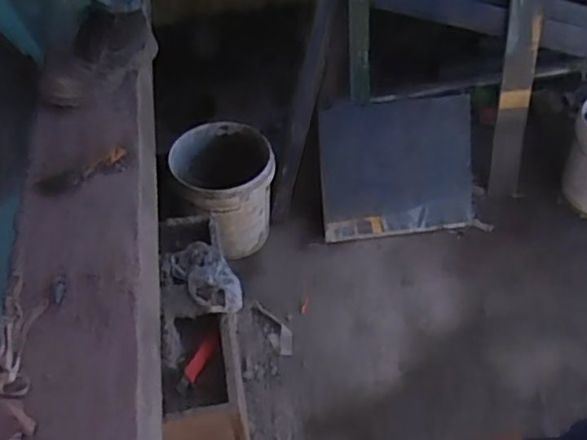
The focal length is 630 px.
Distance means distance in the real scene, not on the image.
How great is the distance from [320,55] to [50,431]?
4.118 feet

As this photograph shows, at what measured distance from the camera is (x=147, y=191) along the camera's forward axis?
1.113 metres

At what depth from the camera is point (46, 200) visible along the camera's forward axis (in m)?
1.059

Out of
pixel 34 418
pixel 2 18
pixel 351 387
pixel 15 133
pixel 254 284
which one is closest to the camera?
pixel 34 418

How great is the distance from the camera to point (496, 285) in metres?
1.854

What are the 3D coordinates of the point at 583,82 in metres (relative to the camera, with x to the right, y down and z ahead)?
(1.134, -0.537, 2.459)

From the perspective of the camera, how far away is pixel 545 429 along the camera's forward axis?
59.00 inches

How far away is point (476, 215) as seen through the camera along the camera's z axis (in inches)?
78.86

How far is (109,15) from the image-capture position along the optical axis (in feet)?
3.951

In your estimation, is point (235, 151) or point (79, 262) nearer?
point (79, 262)

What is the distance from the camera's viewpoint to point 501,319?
1770mm

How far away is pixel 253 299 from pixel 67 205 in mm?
814

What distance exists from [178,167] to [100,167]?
799mm

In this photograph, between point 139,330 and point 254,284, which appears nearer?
point 139,330

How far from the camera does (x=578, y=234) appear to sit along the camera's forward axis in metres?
2.005

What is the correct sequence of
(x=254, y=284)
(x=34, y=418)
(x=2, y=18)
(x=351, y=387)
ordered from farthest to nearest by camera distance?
(x=254, y=284), (x=351, y=387), (x=2, y=18), (x=34, y=418)

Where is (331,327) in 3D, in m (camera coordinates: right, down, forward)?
(0.106, 0.302, 1.759)

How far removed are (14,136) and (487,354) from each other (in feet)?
4.145

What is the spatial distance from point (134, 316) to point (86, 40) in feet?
2.121

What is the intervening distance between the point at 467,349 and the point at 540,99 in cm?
117.1

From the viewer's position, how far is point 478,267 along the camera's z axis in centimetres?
188.1

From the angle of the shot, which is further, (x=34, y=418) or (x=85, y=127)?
(x=85, y=127)

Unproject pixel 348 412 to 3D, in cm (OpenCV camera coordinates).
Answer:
(13.9, 48.6, 158.5)
